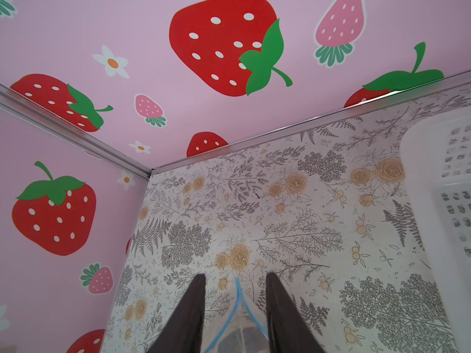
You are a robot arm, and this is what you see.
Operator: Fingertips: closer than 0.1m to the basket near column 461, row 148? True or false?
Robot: False
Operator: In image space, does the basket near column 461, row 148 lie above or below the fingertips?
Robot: Above
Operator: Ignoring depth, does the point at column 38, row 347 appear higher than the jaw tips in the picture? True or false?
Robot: False
